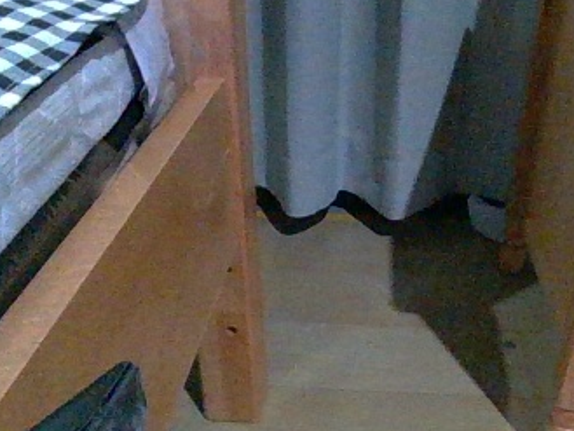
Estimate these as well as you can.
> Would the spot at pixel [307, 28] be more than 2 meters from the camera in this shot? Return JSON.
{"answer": false}
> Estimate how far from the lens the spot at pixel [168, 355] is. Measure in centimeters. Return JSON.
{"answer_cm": 42.7}
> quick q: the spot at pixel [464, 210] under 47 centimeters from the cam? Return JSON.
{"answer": false}
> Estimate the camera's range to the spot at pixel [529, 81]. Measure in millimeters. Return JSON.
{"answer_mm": 802}
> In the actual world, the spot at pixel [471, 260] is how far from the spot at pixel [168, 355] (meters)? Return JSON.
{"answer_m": 0.701}
